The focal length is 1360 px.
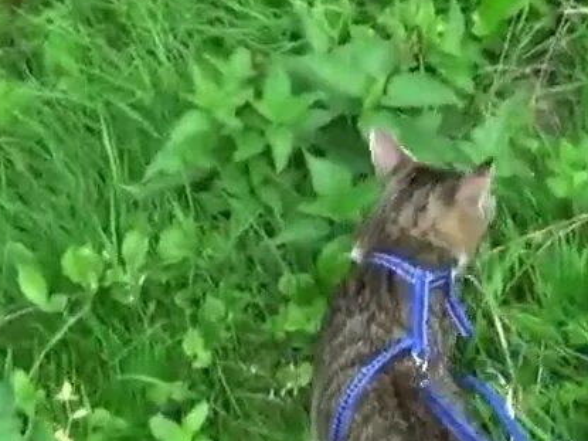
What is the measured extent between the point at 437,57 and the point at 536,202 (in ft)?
1.35

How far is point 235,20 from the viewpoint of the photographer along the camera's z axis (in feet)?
10.4

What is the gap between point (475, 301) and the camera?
2.57m

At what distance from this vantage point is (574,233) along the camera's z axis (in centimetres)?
251

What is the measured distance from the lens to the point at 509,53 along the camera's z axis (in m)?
2.83

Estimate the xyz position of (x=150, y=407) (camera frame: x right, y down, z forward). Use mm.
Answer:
(-286, 375, 2717)

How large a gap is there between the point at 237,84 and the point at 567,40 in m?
0.69

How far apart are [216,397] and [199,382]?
5cm

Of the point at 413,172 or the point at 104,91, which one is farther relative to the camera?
the point at 104,91

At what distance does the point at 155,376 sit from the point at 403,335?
1.89 ft

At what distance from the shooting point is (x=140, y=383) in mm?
2734

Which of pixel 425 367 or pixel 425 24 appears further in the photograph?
pixel 425 24

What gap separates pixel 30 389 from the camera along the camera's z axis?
2.73 metres

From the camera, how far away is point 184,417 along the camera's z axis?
2.64 metres

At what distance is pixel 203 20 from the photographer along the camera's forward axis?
10.5 ft

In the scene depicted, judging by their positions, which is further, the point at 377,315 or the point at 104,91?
the point at 104,91

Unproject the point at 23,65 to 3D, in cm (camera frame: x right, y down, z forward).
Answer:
(-66, -37, 340)

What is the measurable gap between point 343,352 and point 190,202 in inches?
22.8

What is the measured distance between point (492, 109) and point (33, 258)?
1.03m

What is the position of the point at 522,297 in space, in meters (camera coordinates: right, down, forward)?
(0.43, 0.14, 2.55)

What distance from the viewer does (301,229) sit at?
2814 mm
